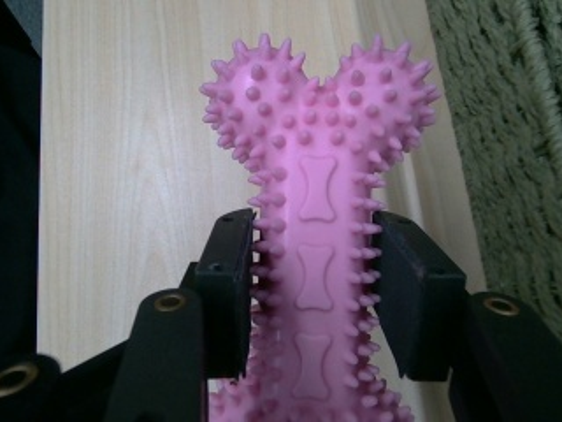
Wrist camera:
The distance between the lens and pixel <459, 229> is 20.4 cm.
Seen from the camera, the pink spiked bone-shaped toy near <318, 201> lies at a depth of 8.0 cm.
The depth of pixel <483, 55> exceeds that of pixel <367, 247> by 9.7 cm.
